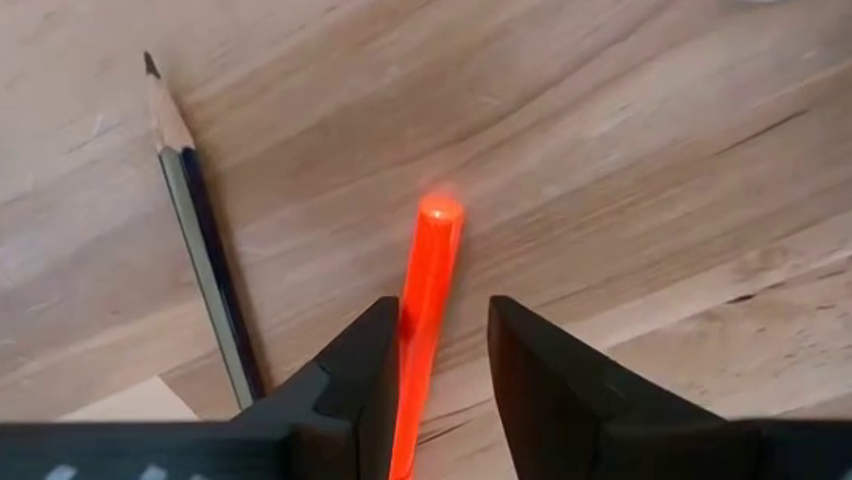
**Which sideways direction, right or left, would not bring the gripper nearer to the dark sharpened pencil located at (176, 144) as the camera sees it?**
right

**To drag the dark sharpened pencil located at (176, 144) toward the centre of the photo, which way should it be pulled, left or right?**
right

